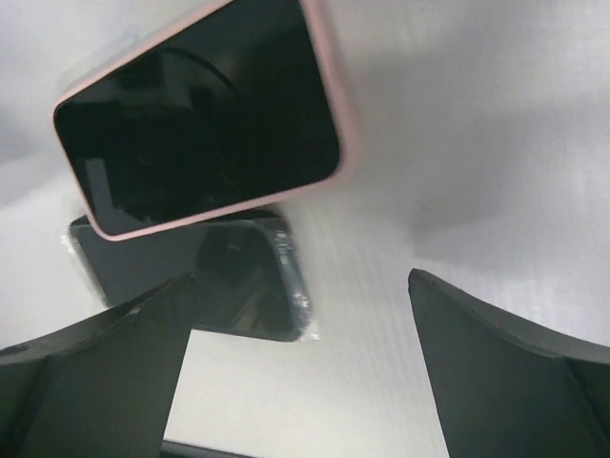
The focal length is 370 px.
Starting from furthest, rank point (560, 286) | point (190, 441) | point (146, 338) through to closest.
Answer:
point (190, 441), point (560, 286), point (146, 338)

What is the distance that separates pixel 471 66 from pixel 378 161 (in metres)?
0.046

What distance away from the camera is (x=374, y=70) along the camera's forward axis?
0.134m

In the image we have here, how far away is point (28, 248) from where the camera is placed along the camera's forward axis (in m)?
0.282

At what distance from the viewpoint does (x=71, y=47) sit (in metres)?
0.178

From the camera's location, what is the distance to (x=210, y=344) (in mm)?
252

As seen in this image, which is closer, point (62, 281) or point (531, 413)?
point (531, 413)

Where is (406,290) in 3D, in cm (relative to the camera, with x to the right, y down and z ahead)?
(4.7, 2.6, 17.4)

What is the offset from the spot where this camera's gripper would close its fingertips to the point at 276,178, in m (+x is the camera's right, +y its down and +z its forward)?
(-0.011, -0.041, 0.005)

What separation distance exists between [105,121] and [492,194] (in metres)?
0.175

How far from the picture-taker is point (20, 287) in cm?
31.7

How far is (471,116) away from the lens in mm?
129

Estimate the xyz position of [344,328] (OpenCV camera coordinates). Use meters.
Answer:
(0.021, 0.051, 0.200)

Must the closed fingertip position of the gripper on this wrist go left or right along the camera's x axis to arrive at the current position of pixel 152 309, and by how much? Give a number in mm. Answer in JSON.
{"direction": "left", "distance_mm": 43}

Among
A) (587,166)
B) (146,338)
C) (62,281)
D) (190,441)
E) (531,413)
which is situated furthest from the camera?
(190,441)

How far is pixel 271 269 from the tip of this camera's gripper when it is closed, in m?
0.040

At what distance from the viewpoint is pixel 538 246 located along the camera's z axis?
5.59 inches

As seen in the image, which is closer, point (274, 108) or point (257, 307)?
point (274, 108)

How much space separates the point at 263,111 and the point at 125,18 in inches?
3.10

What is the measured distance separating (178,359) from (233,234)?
0.071 m

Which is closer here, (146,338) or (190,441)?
(146,338)

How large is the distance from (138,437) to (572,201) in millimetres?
157

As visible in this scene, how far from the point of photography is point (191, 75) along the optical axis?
14.9 cm

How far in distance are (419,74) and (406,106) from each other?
0.011m

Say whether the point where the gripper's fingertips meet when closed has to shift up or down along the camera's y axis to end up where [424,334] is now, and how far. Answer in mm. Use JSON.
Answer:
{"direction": "down", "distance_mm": 18}

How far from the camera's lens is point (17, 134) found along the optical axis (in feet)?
0.730

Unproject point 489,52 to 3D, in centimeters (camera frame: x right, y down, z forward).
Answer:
(5.9, -5.9, 11.9)
